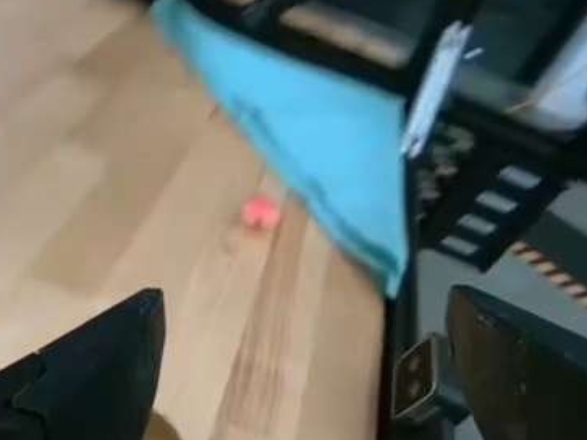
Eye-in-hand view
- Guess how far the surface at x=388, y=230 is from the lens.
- around 45.2cm
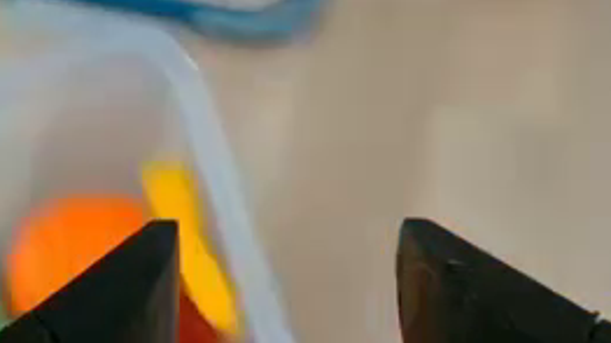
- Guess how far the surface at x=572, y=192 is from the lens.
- around 26.4cm
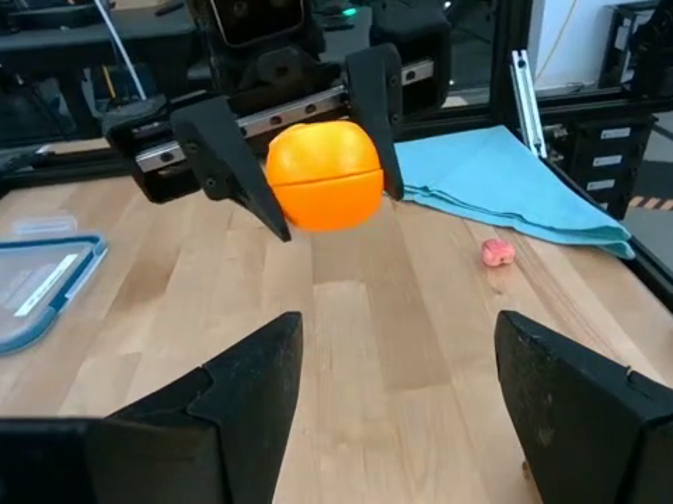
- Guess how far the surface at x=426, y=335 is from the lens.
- around 35.2cm
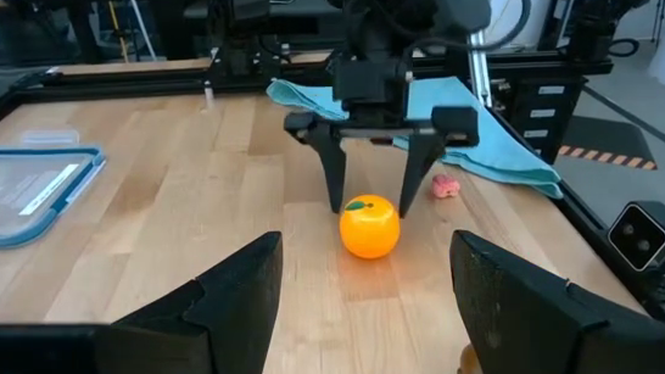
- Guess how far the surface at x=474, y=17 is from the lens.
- around 33.0cm
